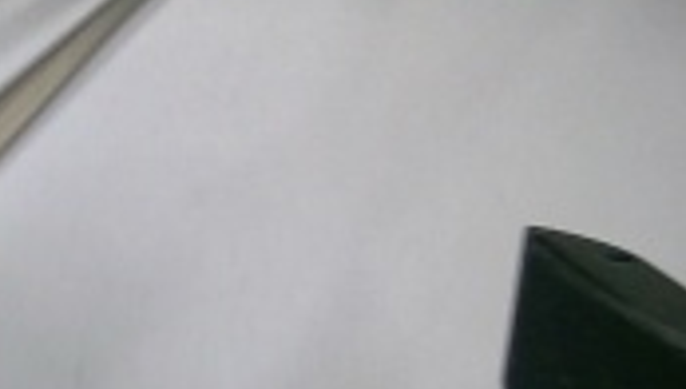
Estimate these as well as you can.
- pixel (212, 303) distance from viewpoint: 0.167 meters.
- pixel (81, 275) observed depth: 0.163 meters.
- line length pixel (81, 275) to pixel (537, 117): 0.125 meters.
